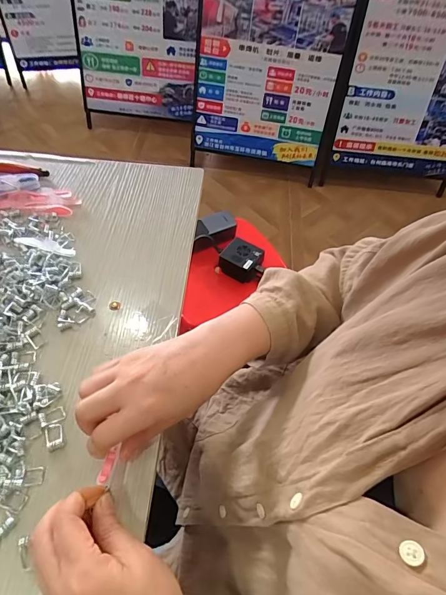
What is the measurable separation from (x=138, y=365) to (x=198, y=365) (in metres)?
0.05

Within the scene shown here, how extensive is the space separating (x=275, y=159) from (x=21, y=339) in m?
1.59

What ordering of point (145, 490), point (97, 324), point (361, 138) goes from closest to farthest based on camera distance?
point (145, 490) < point (97, 324) < point (361, 138)

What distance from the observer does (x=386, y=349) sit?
25.4 cm

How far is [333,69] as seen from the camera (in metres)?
1.57

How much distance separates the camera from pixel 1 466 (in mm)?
309

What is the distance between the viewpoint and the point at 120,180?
54.4 centimetres

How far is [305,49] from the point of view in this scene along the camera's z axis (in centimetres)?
154.5

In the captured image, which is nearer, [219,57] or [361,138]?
[219,57]

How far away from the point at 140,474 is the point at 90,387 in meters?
0.09

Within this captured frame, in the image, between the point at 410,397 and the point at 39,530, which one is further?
the point at 39,530

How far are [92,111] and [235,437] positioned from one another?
1.89 meters

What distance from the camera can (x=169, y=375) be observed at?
294 mm

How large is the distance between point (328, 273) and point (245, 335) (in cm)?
12.7

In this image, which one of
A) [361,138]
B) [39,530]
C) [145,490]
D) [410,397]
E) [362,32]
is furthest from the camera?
[361,138]

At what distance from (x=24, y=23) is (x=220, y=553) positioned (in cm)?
251.9

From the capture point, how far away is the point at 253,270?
78.4cm

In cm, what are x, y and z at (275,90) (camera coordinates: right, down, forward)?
(23.2, -91.1, 161.4)

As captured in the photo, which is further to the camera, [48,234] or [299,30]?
[299,30]

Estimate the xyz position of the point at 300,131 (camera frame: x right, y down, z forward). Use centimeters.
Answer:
(35.0, -75.2, 166.5)

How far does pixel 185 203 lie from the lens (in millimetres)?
527

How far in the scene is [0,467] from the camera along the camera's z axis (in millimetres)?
310

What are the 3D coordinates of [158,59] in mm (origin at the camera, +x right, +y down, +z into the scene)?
(-299, -1101, 1695)
